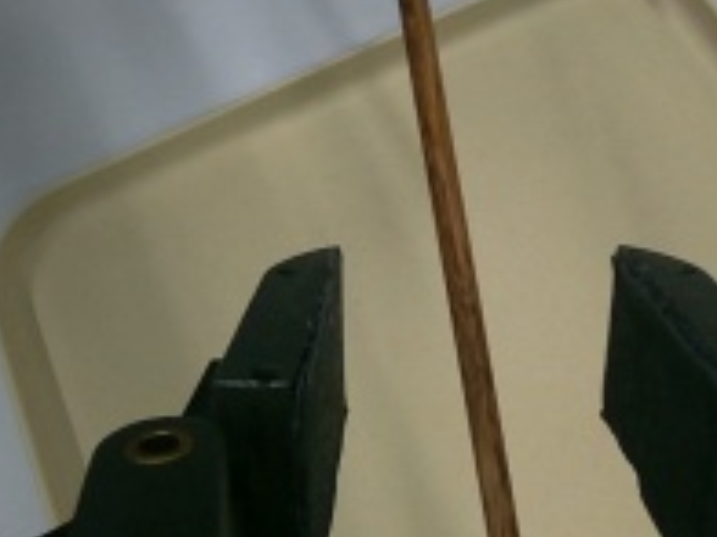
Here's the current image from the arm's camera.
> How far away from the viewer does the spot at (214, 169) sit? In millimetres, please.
280 mm.
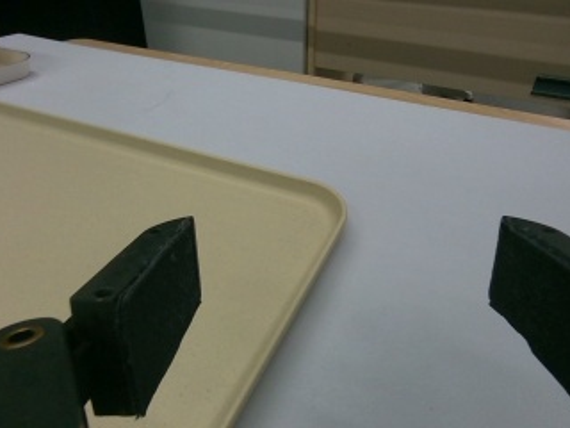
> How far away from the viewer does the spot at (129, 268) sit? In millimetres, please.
75 mm.
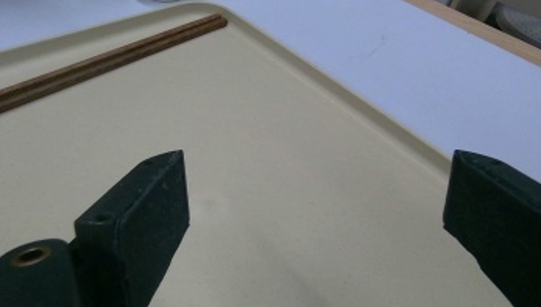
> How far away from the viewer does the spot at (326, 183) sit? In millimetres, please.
207 mm.
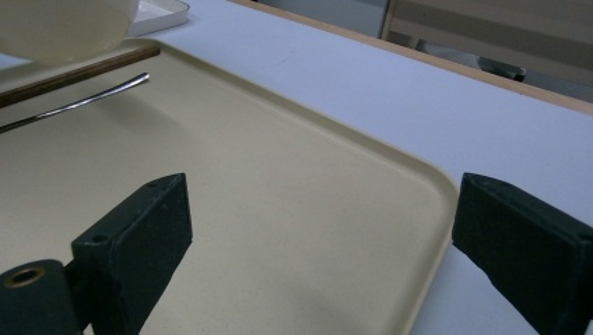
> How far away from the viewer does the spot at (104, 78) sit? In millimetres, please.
295 mm.
